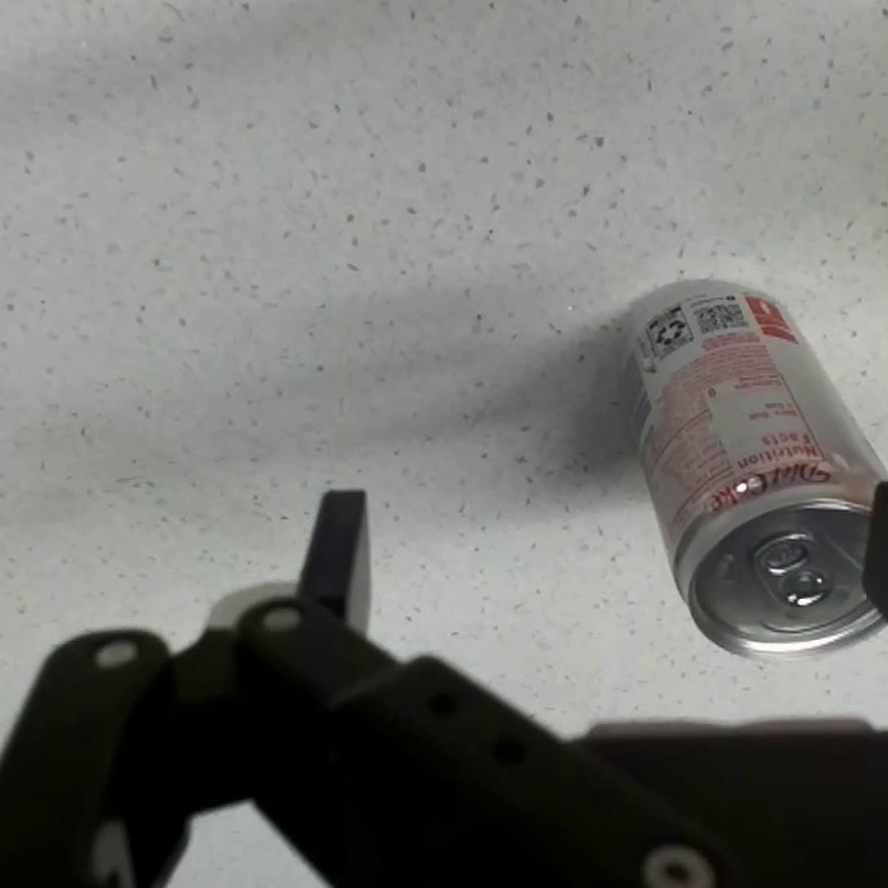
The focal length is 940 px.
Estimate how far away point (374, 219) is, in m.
0.277
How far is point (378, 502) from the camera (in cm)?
33.7
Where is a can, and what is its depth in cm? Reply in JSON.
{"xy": [763, 470], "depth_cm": 21.7}
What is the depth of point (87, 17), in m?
0.243
